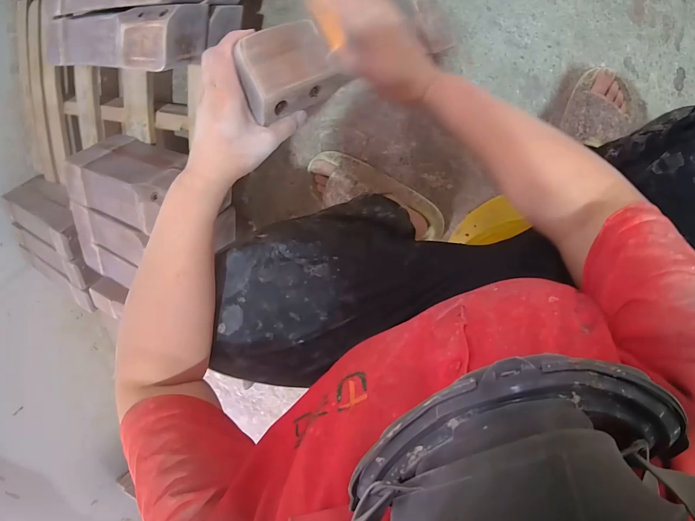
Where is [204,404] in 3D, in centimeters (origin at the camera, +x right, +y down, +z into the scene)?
(-11.2, 11.7, 25.4)

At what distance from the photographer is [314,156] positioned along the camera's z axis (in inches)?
24.22

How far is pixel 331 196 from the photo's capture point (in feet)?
1.920

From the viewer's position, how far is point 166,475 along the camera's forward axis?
18.6 cm

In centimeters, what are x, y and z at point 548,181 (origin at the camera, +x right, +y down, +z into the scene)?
(17.3, -6.4, 26.7)

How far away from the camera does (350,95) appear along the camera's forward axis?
534 mm

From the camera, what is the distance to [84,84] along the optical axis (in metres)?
0.540

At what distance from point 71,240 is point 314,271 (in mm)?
634

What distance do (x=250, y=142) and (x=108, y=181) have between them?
0.338 meters

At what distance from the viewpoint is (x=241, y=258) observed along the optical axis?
1.095ft

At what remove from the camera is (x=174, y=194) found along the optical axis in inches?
10.94

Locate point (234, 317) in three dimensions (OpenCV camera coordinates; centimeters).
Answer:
(-10.3, 5.4, 31.6)

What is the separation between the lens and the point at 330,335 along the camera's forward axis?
13.76 inches

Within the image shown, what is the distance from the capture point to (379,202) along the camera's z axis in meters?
0.527

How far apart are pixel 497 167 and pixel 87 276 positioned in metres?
0.819

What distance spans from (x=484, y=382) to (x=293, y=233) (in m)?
0.314
